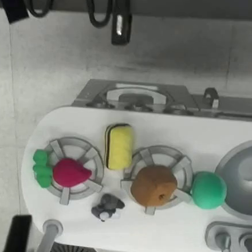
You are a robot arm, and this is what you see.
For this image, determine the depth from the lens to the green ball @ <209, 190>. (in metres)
Looks like 0.775 metres.
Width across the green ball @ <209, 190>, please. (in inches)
I'd say 2.5 inches.
